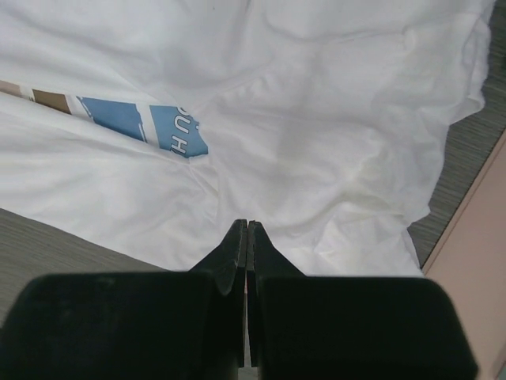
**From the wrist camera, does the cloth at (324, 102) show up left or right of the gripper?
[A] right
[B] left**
A

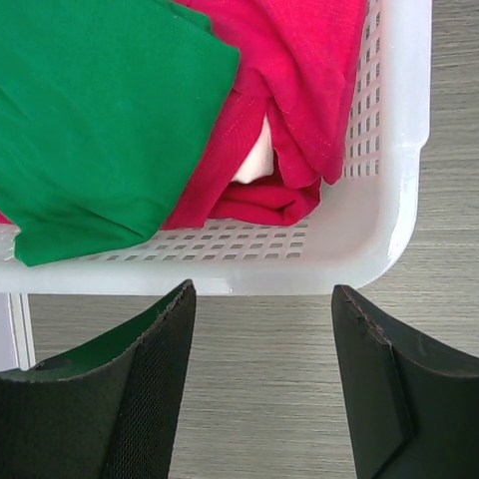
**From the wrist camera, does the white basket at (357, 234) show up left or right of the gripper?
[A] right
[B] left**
A

